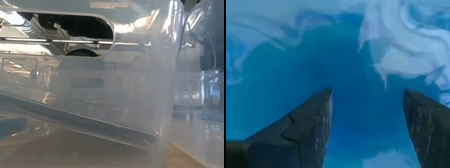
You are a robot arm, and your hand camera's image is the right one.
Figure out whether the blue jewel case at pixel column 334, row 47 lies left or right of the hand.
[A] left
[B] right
A
